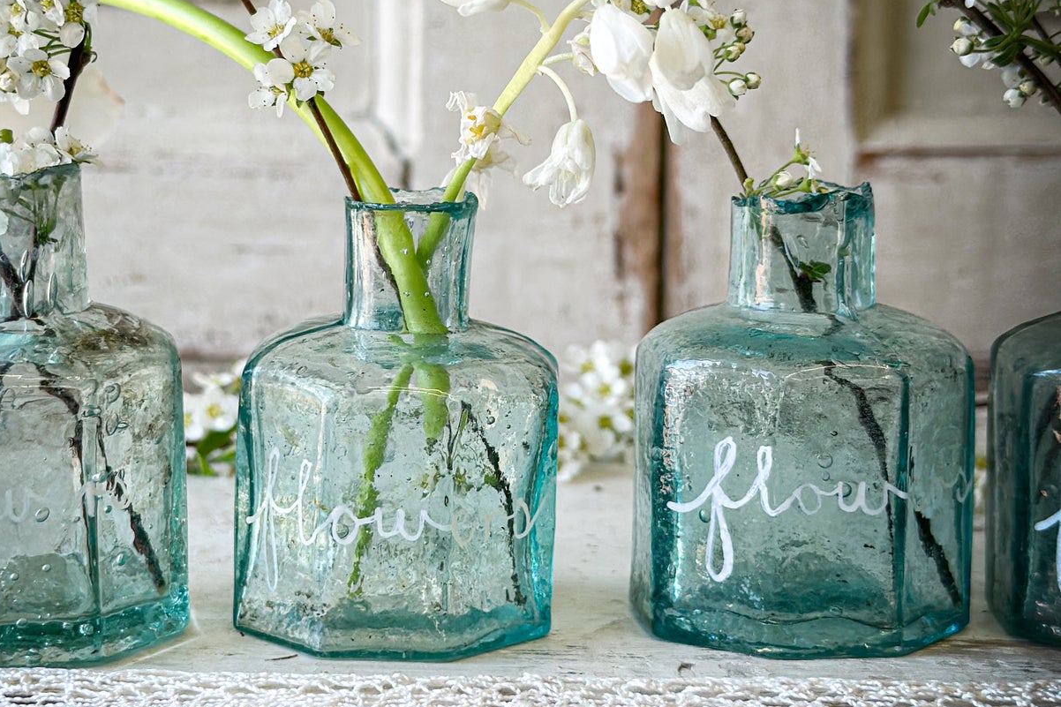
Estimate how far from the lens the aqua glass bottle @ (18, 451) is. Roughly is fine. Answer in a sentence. The distance between the camera and the aqua glass bottle @ (18, 451) comes out to 11 inches.
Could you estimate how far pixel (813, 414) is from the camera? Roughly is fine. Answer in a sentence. In camera coordinates, pixel (813, 414) has a depth of 11 inches.
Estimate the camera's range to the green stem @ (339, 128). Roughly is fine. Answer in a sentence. The distance between the camera and the green stem @ (339, 128) comes out to 11 inches.
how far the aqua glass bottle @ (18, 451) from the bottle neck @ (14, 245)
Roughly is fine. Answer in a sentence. The distance separating the aqua glass bottle @ (18, 451) and the bottle neck @ (14, 245) is roughly 1 inch.
